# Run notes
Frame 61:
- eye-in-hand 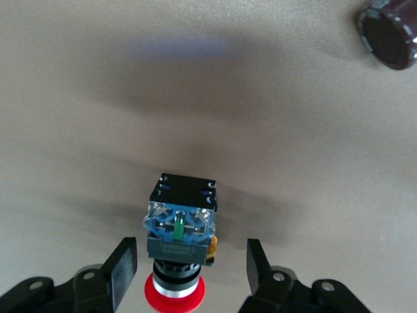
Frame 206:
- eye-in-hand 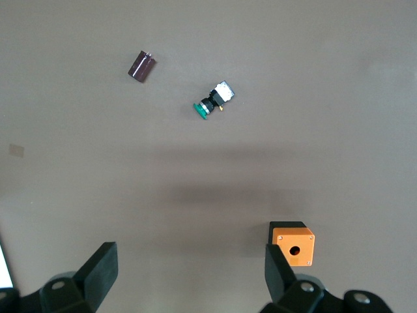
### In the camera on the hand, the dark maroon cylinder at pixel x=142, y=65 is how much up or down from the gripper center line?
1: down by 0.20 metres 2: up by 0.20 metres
2

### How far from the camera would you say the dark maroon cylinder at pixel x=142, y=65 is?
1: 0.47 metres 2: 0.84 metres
1

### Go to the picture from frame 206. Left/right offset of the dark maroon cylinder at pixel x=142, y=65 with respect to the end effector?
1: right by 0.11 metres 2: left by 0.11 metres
2

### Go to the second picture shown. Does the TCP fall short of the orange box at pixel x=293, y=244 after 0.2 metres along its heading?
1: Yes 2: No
1

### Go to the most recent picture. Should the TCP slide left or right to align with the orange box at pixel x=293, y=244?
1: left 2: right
2

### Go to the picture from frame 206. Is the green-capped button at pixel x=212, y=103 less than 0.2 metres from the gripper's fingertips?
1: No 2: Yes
1

